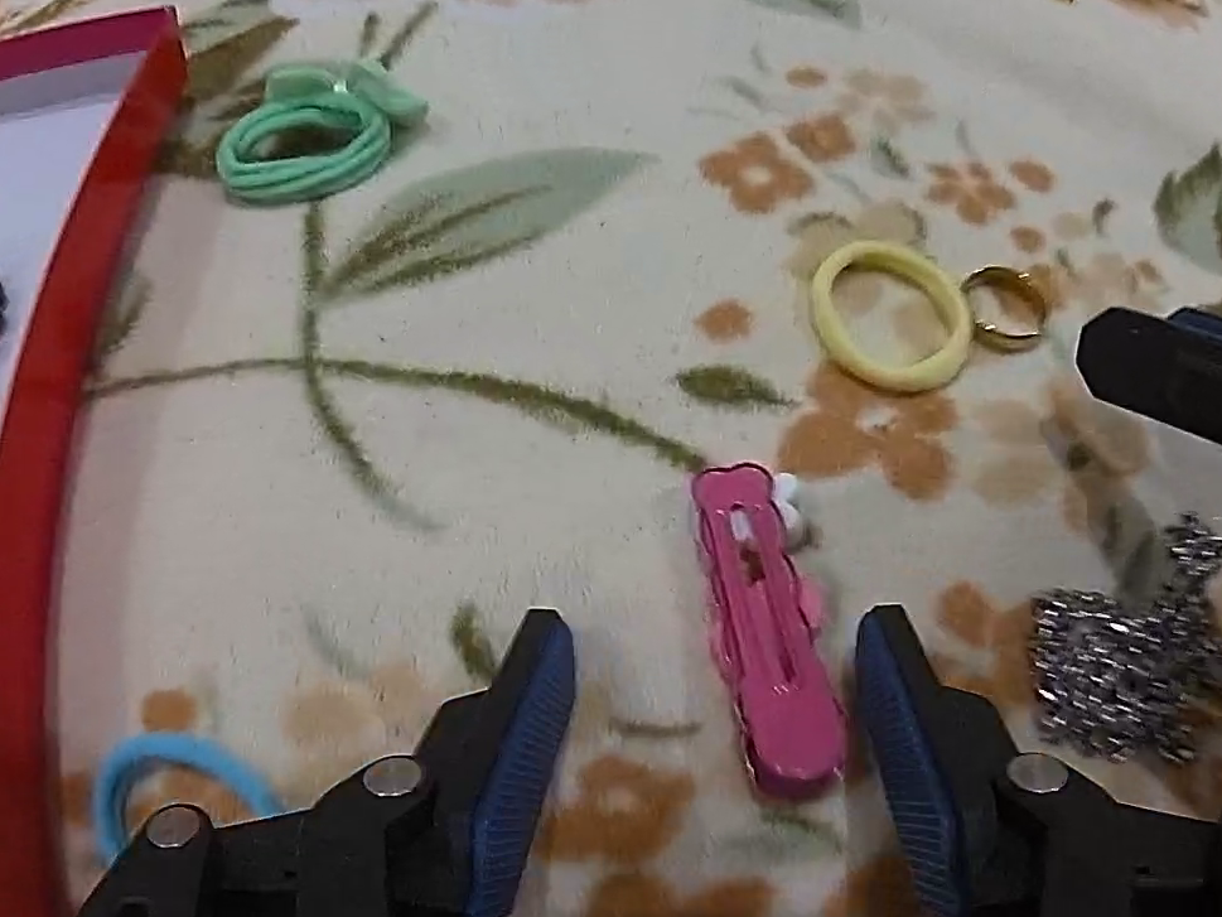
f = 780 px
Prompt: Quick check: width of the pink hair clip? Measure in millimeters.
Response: around 19 mm

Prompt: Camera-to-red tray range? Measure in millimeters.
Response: around 123 mm

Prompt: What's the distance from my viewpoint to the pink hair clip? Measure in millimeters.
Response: around 117 mm

